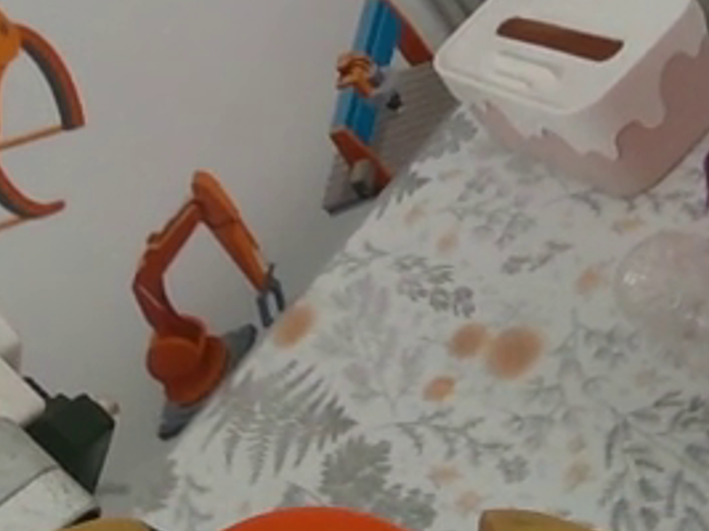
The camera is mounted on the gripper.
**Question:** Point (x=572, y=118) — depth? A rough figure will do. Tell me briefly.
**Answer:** From the viewpoint of this photo, point (x=572, y=118) is 67 cm away.

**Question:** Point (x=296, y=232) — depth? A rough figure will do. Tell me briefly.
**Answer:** From the viewpoint of this photo, point (x=296, y=232) is 94 cm away.

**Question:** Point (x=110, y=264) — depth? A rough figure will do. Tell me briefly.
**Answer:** From the viewpoint of this photo, point (x=110, y=264) is 85 cm away.

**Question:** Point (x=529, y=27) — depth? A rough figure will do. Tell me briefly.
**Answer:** From the viewpoint of this photo, point (x=529, y=27) is 76 cm away.

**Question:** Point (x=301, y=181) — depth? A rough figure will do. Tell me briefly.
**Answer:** From the viewpoint of this photo, point (x=301, y=181) is 93 cm away.

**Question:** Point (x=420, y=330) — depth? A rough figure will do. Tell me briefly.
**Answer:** From the viewpoint of this photo, point (x=420, y=330) is 75 cm away.

